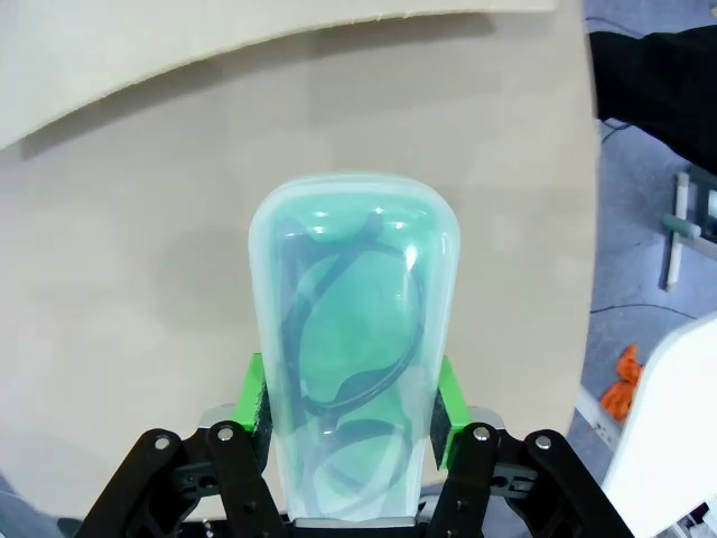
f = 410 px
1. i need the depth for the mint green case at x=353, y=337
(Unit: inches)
4.8
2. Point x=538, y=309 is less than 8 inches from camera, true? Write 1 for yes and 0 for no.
0
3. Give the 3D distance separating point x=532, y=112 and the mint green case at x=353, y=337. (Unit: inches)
7.4
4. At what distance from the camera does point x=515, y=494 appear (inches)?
3.6
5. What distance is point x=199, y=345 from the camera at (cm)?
25.2
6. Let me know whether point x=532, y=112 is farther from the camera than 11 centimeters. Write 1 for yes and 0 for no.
1
